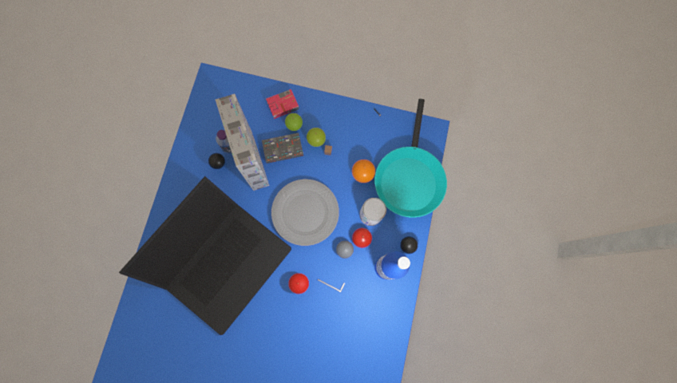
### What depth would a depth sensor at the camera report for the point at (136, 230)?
7.5 ft or so.

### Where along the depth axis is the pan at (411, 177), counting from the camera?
Depth: 4.7 ft.

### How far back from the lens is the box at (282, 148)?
Close to 4.7 ft.

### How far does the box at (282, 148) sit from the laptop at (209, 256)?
Straight line: 1.4 ft.

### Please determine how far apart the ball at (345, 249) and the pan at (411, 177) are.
Just about 1.1 ft.

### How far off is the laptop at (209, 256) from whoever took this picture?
The laptop at (209, 256) sits about 4.4 ft away.

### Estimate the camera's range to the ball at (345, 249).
Roughly 4.3 ft.

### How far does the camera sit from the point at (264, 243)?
Approximately 4.5 ft.

